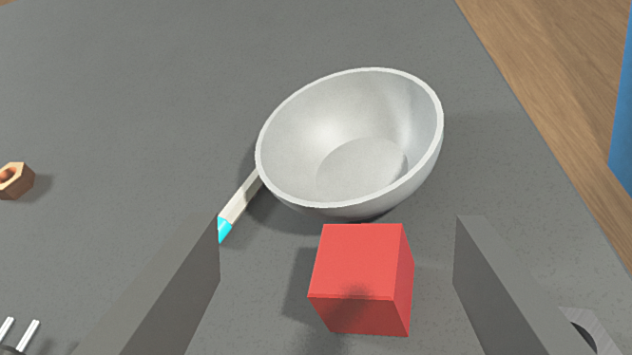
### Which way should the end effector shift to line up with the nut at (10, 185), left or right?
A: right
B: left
B

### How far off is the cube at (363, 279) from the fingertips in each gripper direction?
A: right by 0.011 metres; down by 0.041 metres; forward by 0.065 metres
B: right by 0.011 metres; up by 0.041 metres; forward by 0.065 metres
A

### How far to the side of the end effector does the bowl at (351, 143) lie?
right by 0.008 metres

